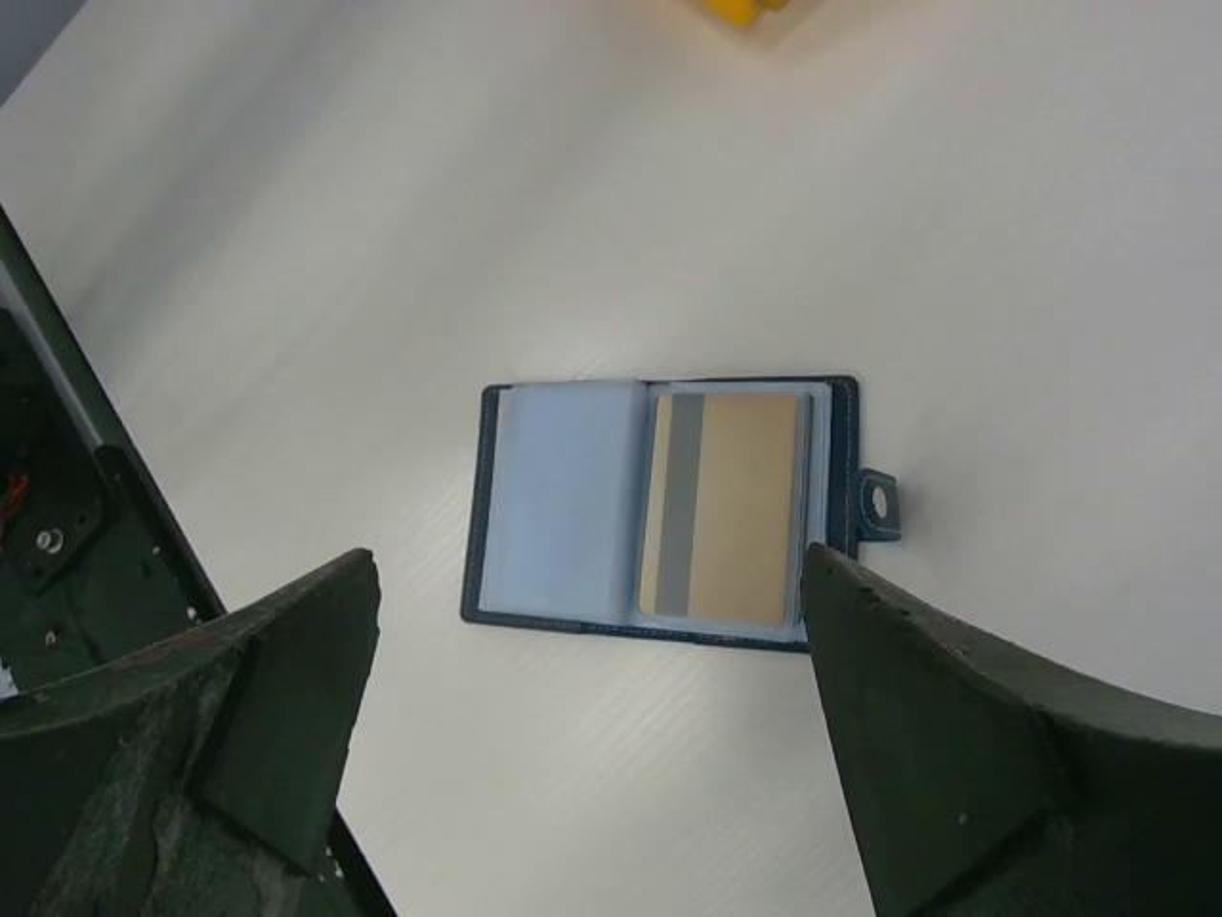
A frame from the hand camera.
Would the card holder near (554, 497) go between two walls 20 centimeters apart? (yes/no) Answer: yes
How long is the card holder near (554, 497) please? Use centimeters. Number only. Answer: 17.1
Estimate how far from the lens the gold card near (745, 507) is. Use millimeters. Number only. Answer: 278
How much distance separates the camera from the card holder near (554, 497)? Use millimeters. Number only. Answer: 307
